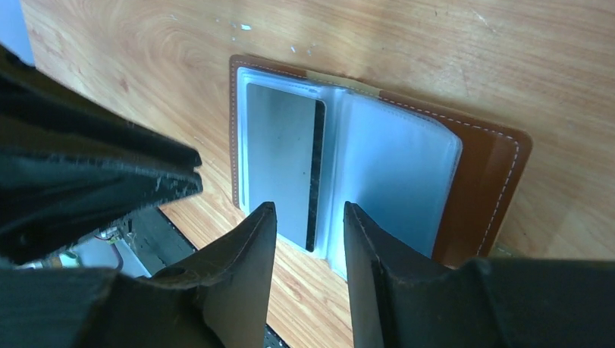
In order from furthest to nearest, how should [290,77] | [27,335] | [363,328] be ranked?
[290,77], [363,328], [27,335]

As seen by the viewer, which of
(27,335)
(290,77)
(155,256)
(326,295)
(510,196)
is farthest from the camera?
(155,256)

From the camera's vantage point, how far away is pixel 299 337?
238mm

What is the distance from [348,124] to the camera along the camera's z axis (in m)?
0.14

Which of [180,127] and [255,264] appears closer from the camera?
[255,264]

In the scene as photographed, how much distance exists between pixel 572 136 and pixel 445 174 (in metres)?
0.04

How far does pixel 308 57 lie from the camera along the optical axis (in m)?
0.16

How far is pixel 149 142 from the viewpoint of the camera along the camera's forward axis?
0.488 ft

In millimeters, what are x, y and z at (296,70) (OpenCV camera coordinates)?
(-5, -53, 165)

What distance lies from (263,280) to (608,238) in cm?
11.1

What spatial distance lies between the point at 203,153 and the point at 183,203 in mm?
76

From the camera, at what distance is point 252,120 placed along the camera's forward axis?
0.18 m

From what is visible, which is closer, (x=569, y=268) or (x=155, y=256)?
(x=569, y=268)

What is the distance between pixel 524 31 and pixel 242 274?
110 millimetres

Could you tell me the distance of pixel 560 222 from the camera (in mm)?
108

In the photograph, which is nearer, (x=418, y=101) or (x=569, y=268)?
(x=569, y=268)

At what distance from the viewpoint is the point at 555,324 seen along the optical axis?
30 mm

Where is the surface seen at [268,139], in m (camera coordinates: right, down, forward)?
(-0.021, -0.018, 0.176)

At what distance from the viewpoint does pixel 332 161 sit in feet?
0.50

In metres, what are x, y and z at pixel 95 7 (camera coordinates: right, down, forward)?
(-0.205, -0.161, 0.311)

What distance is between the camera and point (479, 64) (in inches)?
4.37

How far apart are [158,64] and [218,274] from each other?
24.4cm

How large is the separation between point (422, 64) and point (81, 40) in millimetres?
396
